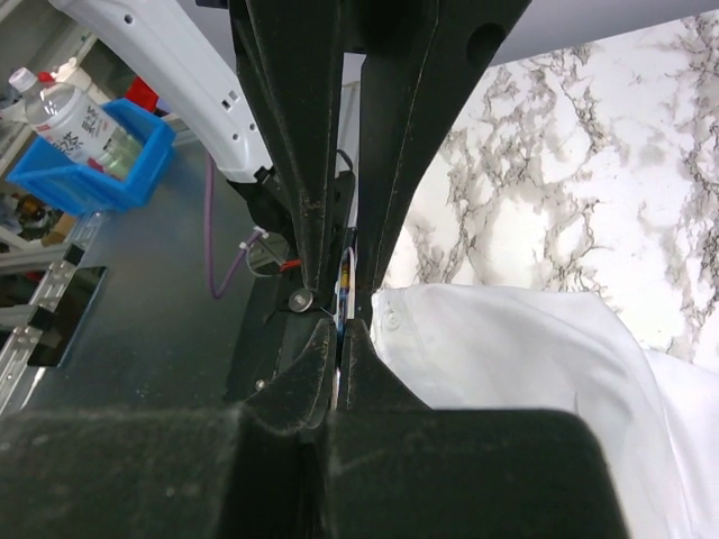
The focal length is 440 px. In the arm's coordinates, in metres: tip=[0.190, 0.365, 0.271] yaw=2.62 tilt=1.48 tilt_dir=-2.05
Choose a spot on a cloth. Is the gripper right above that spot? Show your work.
Cloth: pixel (470, 347)
Going straight down, the gripper lands at: (470, 466)
Error right in the image ≈ 0.027 m
Error up in the image ≈ 0.043 m
Image right, in the arm's axes = (cos(yaw), sin(yaw)) = (cos(2.62), sin(2.62)) = (-0.867, 0.498)
Image up, in the arm's axes = (-sin(yaw), cos(yaw)) = (-0.498, -0.867)
Move = error right * image right + error up * image up = 0.027 * (-0.867, 0.498) + 0.043 * (-0.498, -0.867) = (-0.045, -0.024) m
New position = tip + move = (0.190, 0.365) + (-0.045, -0.024) = (0.145, 0.341) m
Length of the move = sqrt((-0.045)^2 + (-0.024)^2) = 0.051 m
Lined up (within 0.02 m)? 0.051 >= 0.02, so no
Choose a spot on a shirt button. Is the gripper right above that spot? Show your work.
Shirt button: pixel (390, 320)
Going straight down, the gripper lands at: (470, 466)
Error right in the image ≈ -0.015 m
Error up in the image ≈ 0.058 m
Image right, in the arm's axes = (cos(yaw), sin(yaw)) = (cos(2.62), sin(2.62)) = (-0.867, 0.498)
Image up, in the arm's axes = (-sin(yaw), cos(yaw)) = (-0.498, -0.867)
Move = error right * image right + error up * image up = -0.015 * (-0.867, 0.498) + 0.058 * (-0.498, -0.867) = (-0.016, -0.058) m
New position = tip + move = (0.190, 0.365) + (-0.016, -0.058) = (0.174, 0.307) m
Length of the move = sqrt((-0.016)^2 + (-0.058)^2) = 0.060 m
Lined up (within 0.02 m)? 0.060 >= 0.02, so no
